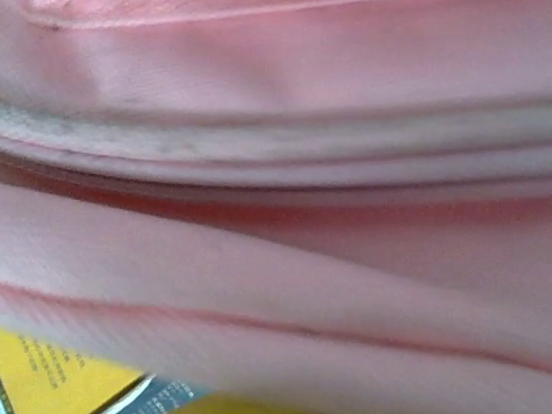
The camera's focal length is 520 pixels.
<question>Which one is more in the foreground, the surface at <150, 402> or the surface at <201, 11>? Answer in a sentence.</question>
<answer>Depth-wise, of the surface at <150, 402> and the surface at <201, 11>, the nearer is the surface at <201, 11>.</answer>
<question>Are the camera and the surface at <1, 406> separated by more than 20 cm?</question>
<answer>Yes</answer>
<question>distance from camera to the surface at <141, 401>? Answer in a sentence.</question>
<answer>The camera is separated from the surface at <141, 401> by 25.4 cm.</answer>
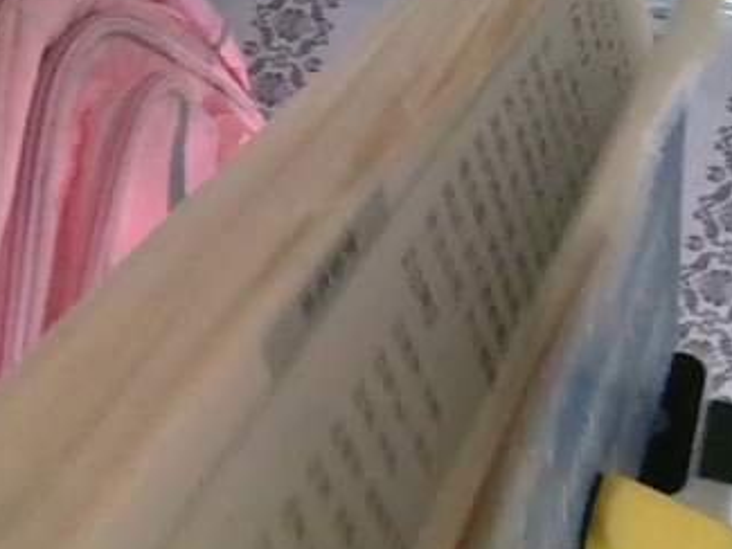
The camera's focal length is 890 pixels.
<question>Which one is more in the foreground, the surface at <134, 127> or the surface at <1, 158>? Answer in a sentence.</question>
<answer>Depth-wise, of the surface at <134, 127> and the surface at <1, 158>, the nearer is the surface at <1, 158>.</answer>
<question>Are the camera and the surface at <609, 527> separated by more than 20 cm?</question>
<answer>No</answer>
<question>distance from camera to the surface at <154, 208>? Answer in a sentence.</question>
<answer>The camera is separated from the surface at <154, 208> by 34.4 cm.</answer>
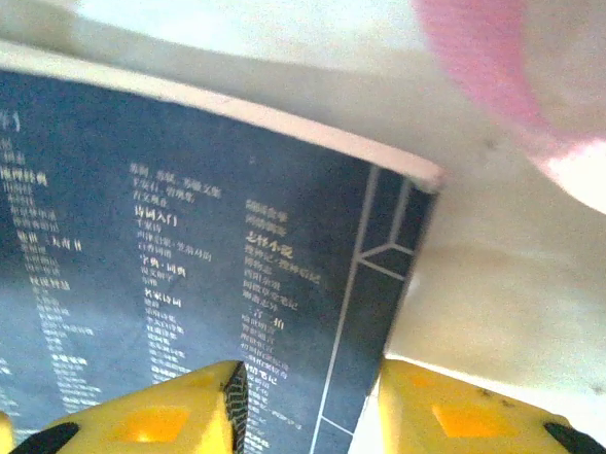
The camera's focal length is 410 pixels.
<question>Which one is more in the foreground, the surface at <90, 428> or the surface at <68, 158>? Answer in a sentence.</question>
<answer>Depth-wise, of the surface at <90, 428> and the surface at <68, 158>, the nearer is the surface at <90, 428>.</answer>
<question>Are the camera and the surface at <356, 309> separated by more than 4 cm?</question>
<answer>Yes</answer>
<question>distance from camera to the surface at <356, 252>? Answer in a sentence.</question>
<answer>The camera is separated from the surface at <356, 252> by 7.7 cm.</answer>
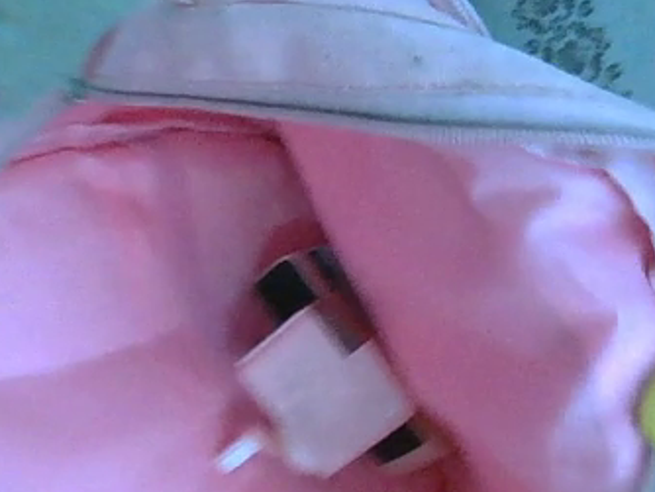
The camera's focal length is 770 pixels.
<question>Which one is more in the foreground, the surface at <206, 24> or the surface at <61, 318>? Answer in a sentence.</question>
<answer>Depth-wise, of the surface at <206, 24> and the surface at <61, 318>, the nearer is the surface at <206, 24>.</answer>
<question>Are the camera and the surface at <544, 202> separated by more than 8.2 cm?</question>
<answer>Yes</answer>
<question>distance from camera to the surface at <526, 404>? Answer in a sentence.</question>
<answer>The camera is separated from the surface at <526, 404> by 22.0 cm.</answer>
